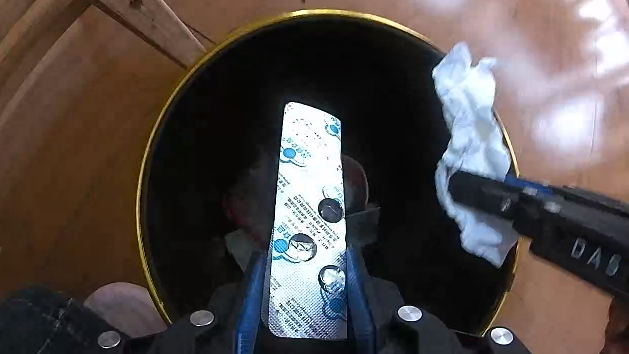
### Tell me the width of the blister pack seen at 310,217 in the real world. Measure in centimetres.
3.0

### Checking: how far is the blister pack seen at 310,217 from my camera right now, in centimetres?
12.8

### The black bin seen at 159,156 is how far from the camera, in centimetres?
15.5

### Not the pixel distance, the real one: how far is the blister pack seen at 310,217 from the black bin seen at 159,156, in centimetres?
9.0

